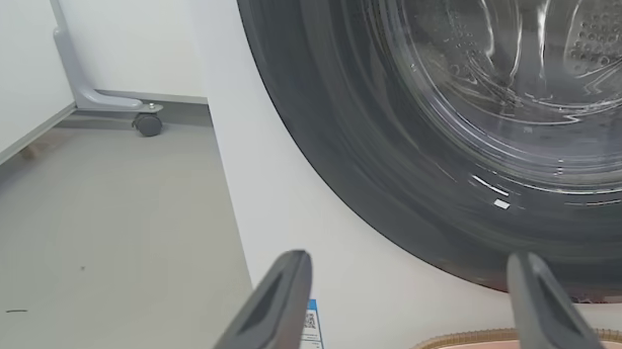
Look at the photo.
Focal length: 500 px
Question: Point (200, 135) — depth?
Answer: ~109.8 centimetres

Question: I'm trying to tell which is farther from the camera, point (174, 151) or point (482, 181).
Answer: Point (174, 151)

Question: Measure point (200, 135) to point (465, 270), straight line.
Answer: ~79.1 centimetres

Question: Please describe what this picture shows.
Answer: The picture shows two gripper fingers in front of a white front-loading laundry machine with a dark-rimmed round door, with a grey floor and a caster wheel on a white-framed stand visible to the left.

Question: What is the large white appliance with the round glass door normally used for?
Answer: It is normally used for washing or drying laundry.

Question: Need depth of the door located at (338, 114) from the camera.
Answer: ~39.1 centimetres

